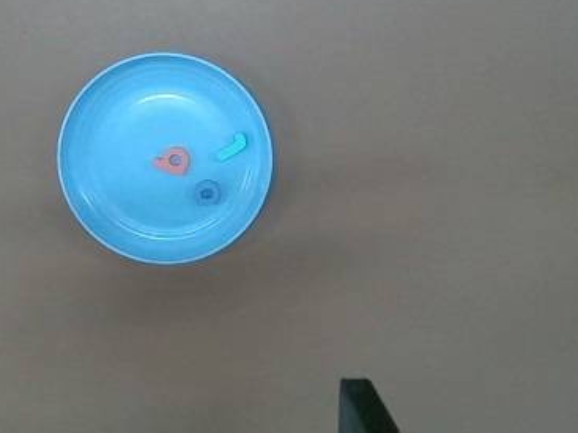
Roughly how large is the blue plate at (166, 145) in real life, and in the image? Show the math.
True span ~ 19.6 cm
Edge pixels: (59, 159), (271, 159)
Span in the image = 271 - 59 = 212 px
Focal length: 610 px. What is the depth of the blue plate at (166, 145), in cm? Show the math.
Distance from the camera = focal length * true span / span in the image = 610 * 19.6 / 212 = 56.4 cm
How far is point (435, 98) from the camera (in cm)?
57.4
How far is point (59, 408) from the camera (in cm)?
62.8
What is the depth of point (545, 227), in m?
0.595
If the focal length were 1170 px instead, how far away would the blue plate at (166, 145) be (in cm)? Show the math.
Distance from the camera = focal length * true span / span in the image = 1170 * 19.6 / 212 = 108.2 cm
